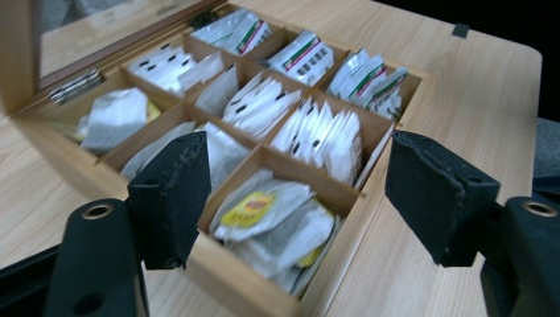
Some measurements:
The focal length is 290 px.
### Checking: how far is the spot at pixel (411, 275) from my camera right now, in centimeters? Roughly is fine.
about 21 cm

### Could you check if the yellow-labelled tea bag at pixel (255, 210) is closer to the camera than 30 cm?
yes

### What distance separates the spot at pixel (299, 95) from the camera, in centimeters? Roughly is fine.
about 22 cm

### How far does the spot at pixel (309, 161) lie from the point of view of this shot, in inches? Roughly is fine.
about 7 in

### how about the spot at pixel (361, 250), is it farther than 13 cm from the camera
yes

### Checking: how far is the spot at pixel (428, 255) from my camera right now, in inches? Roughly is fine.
about 9 in

